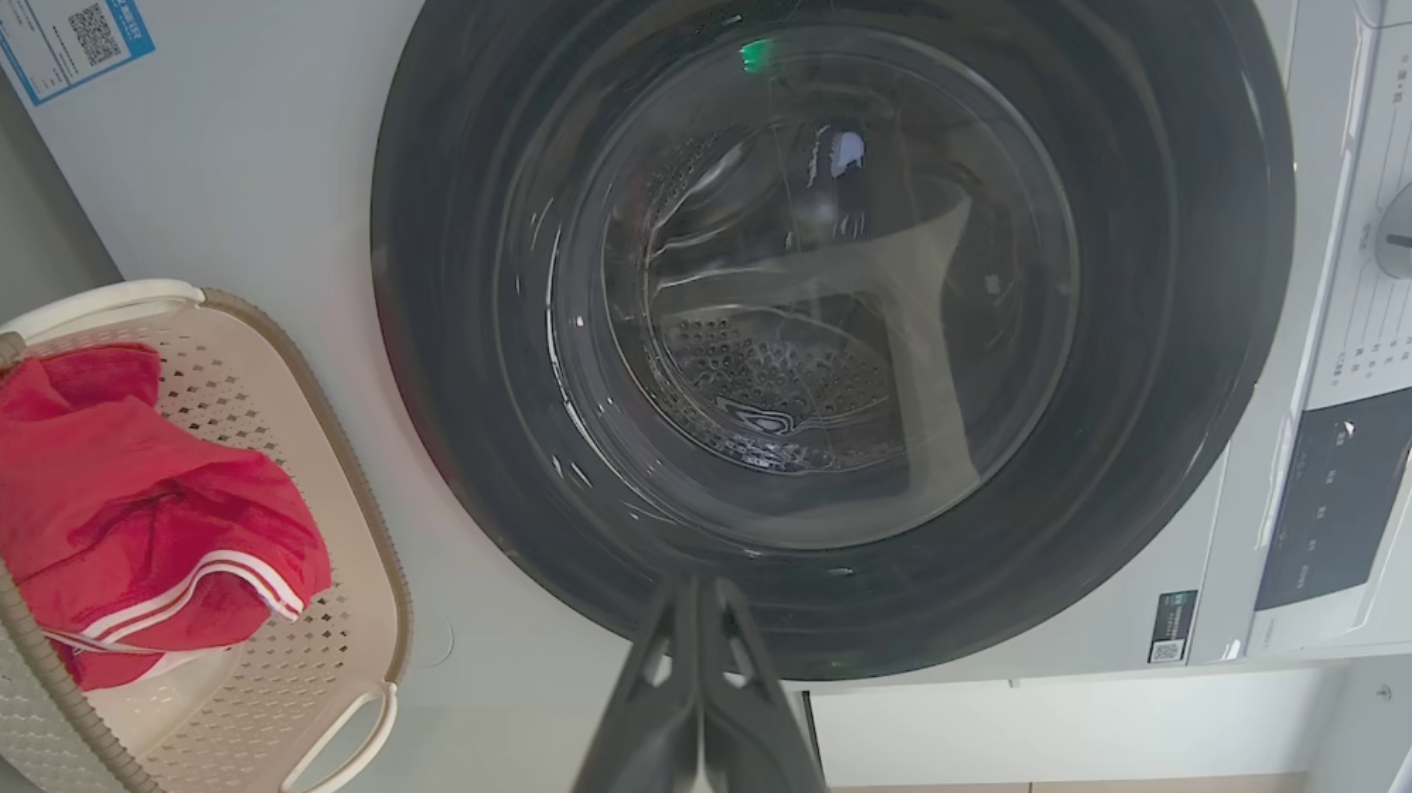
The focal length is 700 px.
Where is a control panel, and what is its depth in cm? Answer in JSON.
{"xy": [1336, 496], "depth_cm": 33.4}
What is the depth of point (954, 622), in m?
0.361
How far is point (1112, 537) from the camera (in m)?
0.321
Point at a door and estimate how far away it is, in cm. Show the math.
Pixel: (1179, 402)
Endpoints: (384, 330), (1275, 330)
Span in pixels = 1275 - 384 = 891 px
Physical span ≈ 37.0 cm
Distance from the camera = focal length × physical span / span in pixels = 700 × 37.0 / 891 = 29.1 cm
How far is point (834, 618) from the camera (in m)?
0.387
